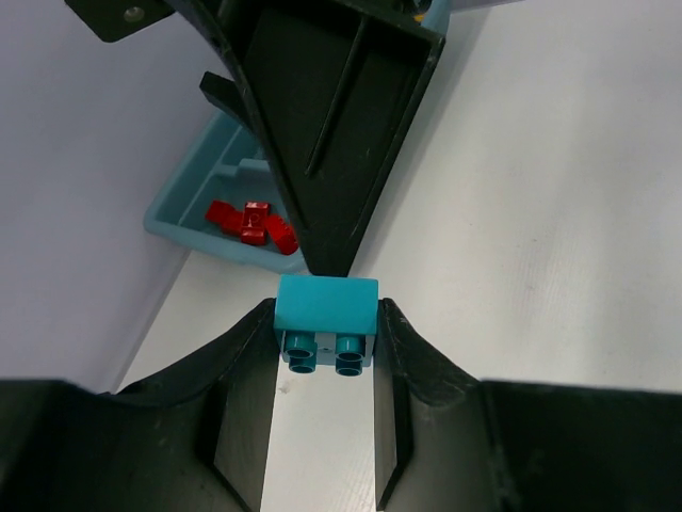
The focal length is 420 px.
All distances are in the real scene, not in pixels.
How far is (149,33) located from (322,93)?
1.879ft

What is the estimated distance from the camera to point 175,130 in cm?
62.3

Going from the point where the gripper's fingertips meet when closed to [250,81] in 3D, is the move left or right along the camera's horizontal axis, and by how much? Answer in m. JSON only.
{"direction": "left", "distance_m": 0.021}

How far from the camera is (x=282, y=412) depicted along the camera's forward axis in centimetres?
44.7

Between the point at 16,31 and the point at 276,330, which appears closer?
the point at 276,330

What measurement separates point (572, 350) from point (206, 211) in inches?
19.87

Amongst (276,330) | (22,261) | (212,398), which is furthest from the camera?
(22,261)

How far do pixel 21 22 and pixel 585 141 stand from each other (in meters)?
0.626

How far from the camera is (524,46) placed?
1.814 ft

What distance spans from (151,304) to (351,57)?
580mm

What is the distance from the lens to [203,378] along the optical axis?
0.081 m

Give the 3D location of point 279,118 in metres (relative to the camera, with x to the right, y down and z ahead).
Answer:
(-0.018, -0.045, 0.130)

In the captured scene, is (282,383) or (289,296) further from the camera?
(282,383)

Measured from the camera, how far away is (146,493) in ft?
0.175

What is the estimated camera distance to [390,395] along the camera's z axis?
0.256 ft

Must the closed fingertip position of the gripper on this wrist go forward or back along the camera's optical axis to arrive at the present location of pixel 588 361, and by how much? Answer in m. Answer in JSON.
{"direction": "forward", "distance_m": 0.200}

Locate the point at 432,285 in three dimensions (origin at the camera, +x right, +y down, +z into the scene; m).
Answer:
(0.102, 0.024, 0.444)

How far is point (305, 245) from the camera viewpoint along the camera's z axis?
13.4 centimetres

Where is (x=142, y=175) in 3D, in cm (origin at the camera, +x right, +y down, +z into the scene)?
(-27.7, -12.4, 58.9)

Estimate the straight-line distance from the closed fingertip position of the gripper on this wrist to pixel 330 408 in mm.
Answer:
307

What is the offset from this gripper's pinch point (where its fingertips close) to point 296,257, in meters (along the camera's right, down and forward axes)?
(-0.035, -0.022, 0.269)

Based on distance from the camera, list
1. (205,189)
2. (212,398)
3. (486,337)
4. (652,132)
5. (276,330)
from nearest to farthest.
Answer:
(212,398) → (276,330) → (486,337) → (652,132) → (205,189)

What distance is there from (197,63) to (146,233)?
0.900 feet

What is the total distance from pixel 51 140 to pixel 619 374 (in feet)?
2.077

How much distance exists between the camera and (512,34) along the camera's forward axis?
1.887 feet

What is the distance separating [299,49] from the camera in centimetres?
12.8

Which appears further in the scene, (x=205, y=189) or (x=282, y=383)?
(x=205, y=189)
